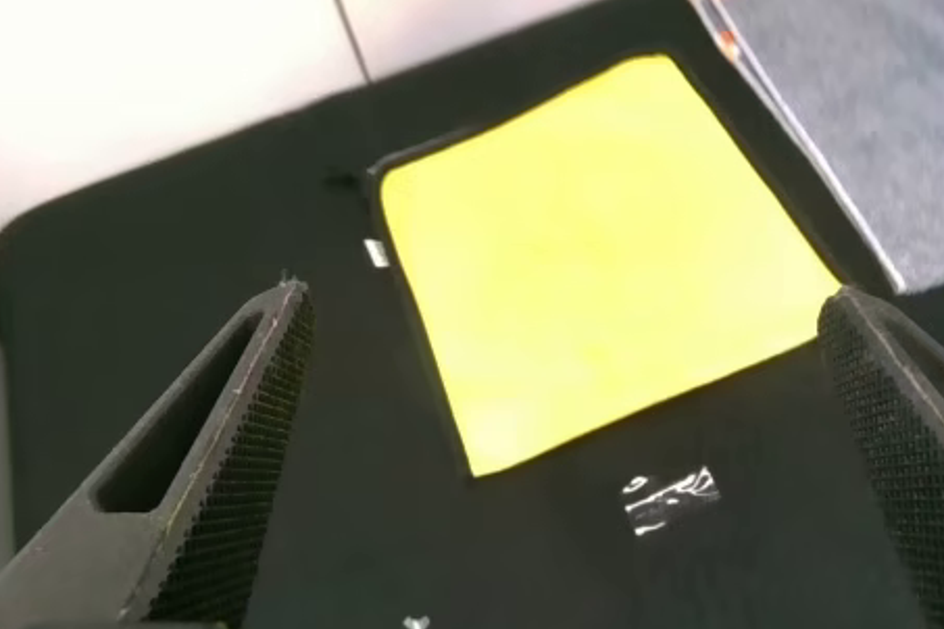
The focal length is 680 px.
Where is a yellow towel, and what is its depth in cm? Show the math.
Position in the image: (615, 271)
Endpoints: (423, 324), (763, 181)
Size in the image = √((763 - 423)² + (324 - 181)²) = 369 px
Actual size ≈ 27.9 cm
Distance from the camera = focal length · actual size / size in the image = 680 · 27.9 / 369 = 51.4 cm
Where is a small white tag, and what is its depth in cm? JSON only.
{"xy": [376, 246], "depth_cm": 53.3}
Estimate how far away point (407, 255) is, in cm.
52.4
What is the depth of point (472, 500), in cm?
44.4
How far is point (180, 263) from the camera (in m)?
0.552
